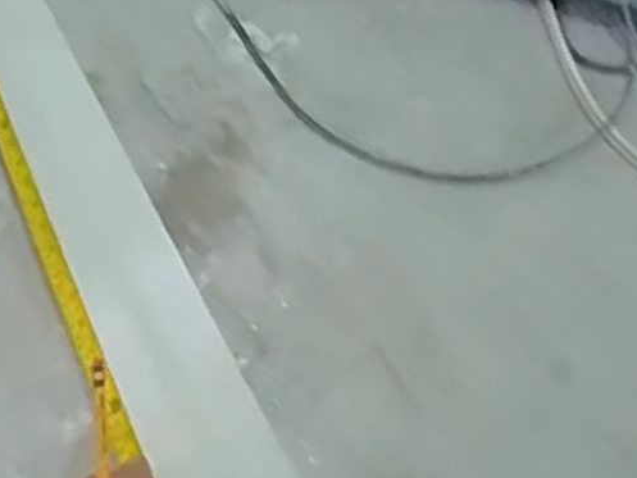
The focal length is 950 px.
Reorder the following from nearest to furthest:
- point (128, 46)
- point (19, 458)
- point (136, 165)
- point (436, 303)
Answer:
point (19, 458), point (436, 303), point (136, 165), point (128, 46)

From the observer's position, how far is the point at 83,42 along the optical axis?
89.1 centimetres

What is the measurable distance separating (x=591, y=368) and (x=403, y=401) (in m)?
0.139

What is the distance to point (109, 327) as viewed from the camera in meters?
0.711

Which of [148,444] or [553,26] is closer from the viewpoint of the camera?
[148,444]

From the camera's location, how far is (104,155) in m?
0.799

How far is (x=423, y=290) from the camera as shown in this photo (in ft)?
2.432

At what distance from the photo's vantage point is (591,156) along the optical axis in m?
0.820

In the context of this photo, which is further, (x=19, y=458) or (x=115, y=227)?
(x=115, y=227)

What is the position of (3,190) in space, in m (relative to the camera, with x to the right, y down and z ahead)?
(-0.263, -0.041, 0.776)

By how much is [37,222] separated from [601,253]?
45.0 cm

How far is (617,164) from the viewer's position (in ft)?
2.676

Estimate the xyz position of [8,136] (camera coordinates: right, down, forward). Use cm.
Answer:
(-26.7, -8.8, 79.9)

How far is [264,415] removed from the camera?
26.68 inches

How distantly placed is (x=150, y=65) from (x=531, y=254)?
38.8 cm

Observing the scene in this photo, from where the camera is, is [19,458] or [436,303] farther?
[436,303]

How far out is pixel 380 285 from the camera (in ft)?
2.443

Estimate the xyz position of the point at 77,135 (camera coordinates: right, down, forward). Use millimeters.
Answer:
(-208, -90, 805)

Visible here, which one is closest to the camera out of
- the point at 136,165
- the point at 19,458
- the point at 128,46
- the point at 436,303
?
the point at 19,458

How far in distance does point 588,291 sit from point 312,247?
217mm

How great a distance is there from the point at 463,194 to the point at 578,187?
9.5 centimetres

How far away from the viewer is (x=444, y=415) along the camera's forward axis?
0.673 m

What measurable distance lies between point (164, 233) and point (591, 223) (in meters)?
0.346
